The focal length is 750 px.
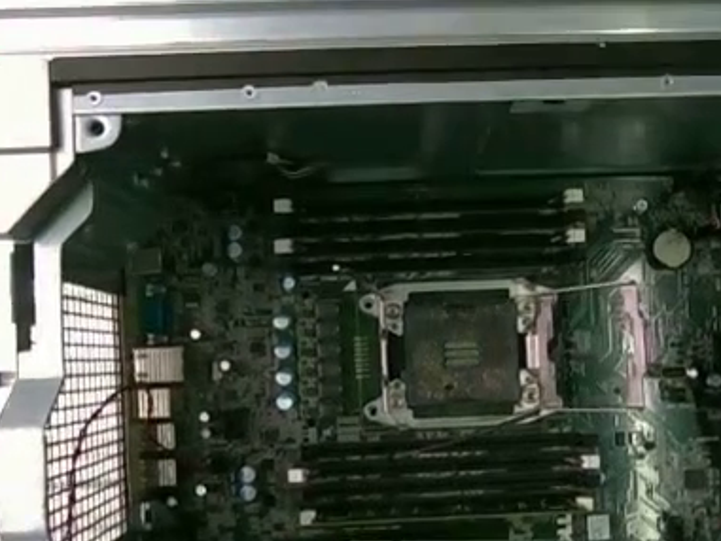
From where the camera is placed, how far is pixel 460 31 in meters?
0.428

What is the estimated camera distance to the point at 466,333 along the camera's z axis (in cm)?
38.8

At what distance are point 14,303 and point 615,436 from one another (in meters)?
0.289

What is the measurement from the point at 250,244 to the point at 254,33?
0.398 ft

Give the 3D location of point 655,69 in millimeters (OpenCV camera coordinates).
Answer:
(98, -67, 249)

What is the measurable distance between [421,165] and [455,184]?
0.027m

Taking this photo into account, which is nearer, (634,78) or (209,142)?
(634,78)

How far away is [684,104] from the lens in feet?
0.851

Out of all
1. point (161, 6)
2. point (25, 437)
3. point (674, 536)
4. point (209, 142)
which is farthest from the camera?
point (161, 6)

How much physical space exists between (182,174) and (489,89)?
0.173 m

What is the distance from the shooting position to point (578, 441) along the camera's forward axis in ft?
1.238

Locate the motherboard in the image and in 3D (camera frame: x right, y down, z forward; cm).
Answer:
(644, 504), at (15.0, 12.3, 37.7)

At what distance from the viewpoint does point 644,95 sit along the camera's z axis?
25.0cm

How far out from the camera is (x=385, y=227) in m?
0.397

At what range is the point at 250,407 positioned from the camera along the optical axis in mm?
390

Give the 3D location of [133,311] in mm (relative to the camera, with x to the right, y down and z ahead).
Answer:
(-112, 21, 379)

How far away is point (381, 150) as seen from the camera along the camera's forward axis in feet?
1.127

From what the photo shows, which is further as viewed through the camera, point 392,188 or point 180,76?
point 392,188
